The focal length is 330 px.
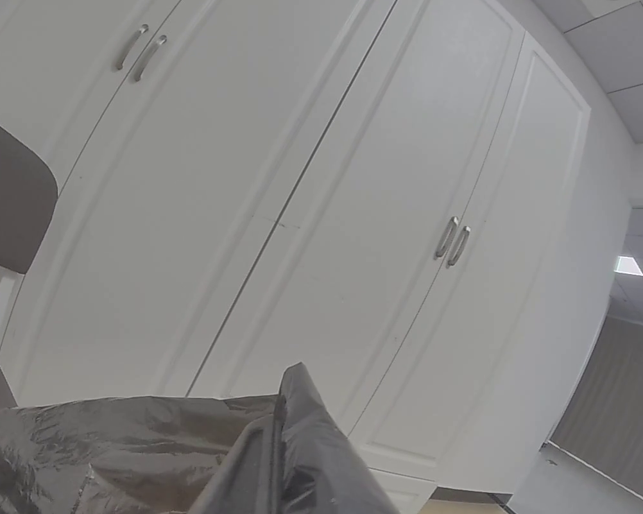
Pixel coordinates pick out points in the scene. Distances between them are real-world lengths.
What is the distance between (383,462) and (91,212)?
91.3 cm

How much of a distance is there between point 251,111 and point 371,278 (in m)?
0.426

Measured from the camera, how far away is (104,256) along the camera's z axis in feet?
1.778

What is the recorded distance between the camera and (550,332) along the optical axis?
1.828 meters

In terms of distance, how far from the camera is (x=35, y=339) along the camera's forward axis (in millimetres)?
506

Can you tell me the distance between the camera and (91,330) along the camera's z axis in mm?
545

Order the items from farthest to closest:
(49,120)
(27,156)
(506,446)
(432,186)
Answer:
(506,446) > (432,186) > (49,120) > (27,156)

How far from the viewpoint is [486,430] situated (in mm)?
1725

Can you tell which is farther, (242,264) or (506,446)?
(506,446)

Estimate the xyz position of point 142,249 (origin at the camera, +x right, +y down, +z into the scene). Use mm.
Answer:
(-332, -13, 565)

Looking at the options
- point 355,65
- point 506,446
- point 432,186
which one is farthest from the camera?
point 506,446

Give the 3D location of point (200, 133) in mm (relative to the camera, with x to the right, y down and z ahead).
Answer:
(-225, -234, 578)

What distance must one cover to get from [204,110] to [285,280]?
1.209 feet

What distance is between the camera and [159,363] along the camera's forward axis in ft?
1.953

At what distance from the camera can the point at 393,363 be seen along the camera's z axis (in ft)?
2.540

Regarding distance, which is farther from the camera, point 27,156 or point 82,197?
point 82,197

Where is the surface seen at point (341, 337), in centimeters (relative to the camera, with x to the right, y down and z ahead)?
(4.4, 17.6, 72.0)

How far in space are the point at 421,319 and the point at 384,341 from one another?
0.361 ft

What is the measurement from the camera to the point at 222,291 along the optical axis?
62.4 centimetres

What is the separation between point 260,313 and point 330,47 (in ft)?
1.909

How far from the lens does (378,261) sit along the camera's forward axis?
2.392ft

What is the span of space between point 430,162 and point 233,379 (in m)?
0.649
